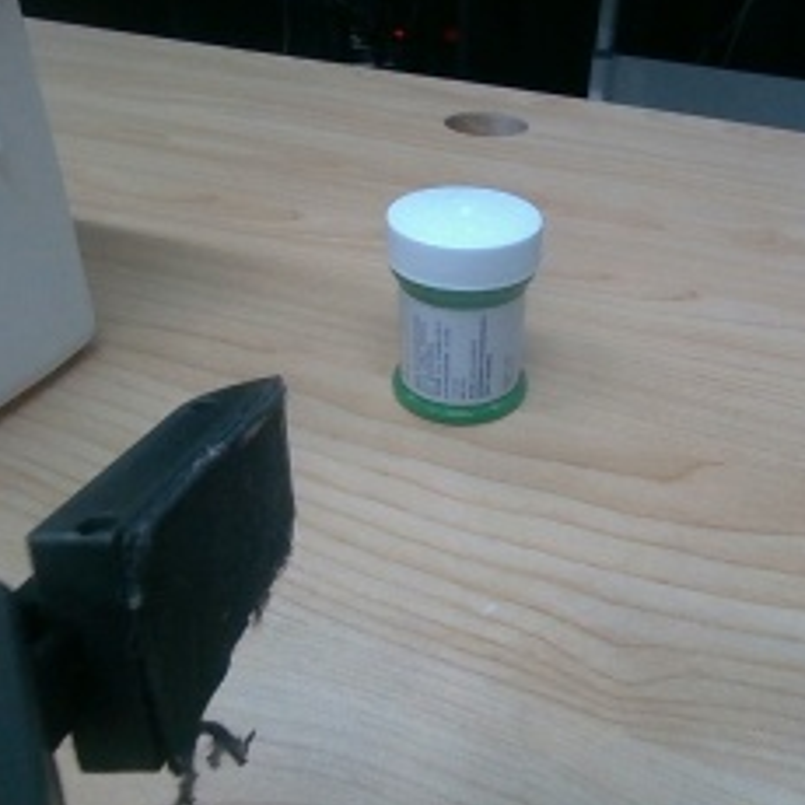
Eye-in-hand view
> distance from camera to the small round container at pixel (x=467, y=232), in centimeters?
It's roughly 19.4 cm from the lens.
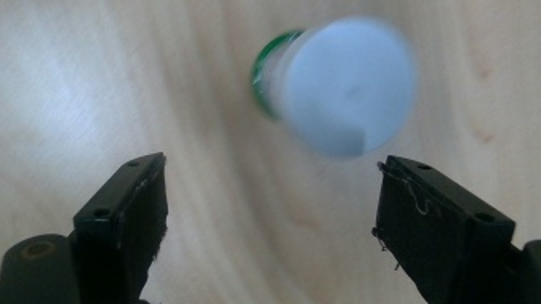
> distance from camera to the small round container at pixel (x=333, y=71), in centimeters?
It's roughly 9.9 cm from the lens.
